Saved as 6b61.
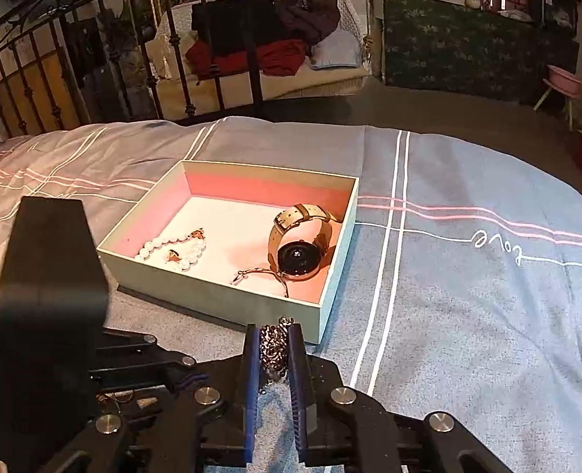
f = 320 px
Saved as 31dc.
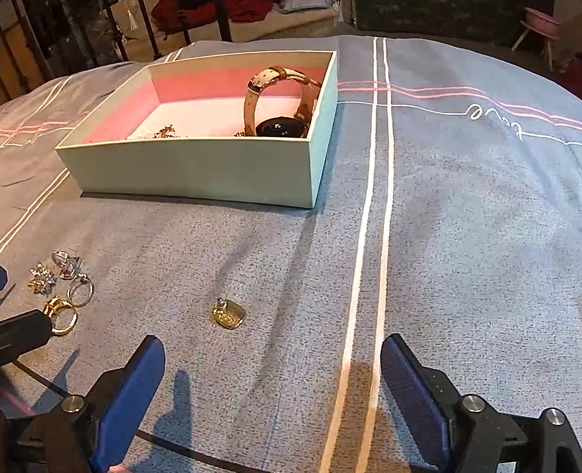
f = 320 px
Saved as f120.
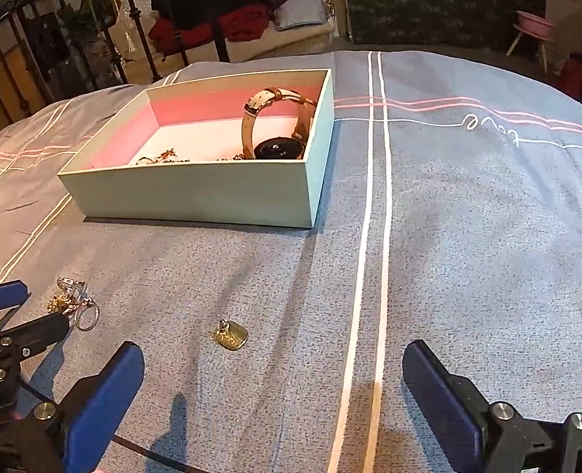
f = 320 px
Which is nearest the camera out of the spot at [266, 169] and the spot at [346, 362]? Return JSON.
{"result": "spot at [346, 362]"}
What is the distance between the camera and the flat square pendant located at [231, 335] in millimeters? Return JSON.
{"result_mm": 148}
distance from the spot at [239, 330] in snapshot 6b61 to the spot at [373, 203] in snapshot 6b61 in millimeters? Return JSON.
{"result_mm": 196}
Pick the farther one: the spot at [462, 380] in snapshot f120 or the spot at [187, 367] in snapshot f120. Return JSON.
{"result": "spot at [187, 367] in snapshot f120"}
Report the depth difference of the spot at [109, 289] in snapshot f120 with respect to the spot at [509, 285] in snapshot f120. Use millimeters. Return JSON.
{"result_mm": 34}
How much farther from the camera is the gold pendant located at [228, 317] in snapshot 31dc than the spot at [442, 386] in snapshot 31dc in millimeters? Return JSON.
{"result_mm": 70}
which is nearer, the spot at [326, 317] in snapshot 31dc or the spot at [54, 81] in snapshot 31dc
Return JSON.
{"result": "spot at [326, 317] in snapshot 31dc"}
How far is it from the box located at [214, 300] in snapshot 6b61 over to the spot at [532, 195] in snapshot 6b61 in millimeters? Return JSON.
{"result_mm": 392}
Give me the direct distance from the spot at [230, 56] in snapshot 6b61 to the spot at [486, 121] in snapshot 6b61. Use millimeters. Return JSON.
{"result_mm": 1612}
